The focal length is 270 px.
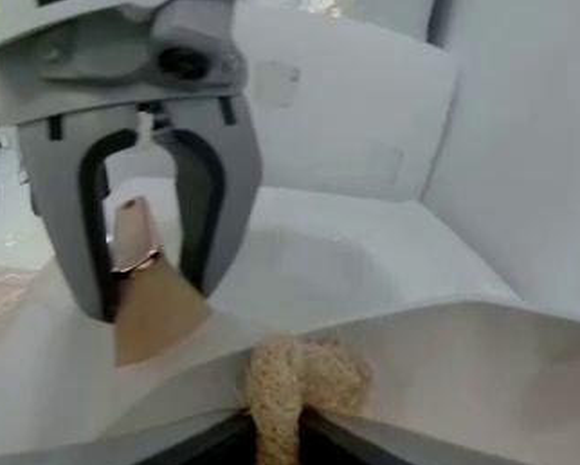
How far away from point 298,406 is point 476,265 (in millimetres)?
254

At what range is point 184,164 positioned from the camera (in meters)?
0.138

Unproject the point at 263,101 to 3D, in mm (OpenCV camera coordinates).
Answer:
(-34, -177, 355)

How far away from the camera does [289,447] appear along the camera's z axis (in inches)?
3.29

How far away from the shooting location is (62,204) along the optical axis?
8.9 cm

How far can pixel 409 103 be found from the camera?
370mm

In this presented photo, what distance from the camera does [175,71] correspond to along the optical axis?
9.2cm

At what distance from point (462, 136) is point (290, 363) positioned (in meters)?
0.400

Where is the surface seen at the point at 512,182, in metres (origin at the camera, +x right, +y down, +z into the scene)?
(0.253, -0.064, 0.264)

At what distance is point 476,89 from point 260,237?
0.354 m

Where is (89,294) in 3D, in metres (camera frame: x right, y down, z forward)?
(-0.094, 0.027, 0.107)

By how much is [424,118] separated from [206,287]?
1.308 ft

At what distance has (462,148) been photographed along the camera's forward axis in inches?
13.82

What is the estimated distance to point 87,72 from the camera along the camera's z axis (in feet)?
0.252

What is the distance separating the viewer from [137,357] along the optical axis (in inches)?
4.08

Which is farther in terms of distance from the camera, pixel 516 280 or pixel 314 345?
pixel 516 280

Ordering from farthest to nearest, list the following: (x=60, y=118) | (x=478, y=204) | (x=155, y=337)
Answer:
(x=478, y=204) → (x=155, y=337) → (x=60, y=118)

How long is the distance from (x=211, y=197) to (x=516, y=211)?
0.315 m

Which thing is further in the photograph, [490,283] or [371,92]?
[371,92]

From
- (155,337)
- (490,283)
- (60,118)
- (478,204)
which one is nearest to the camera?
(60,118)

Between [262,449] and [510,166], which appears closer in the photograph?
[262,449]

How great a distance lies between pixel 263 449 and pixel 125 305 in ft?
0.313

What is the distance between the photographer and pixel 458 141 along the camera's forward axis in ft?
1.172
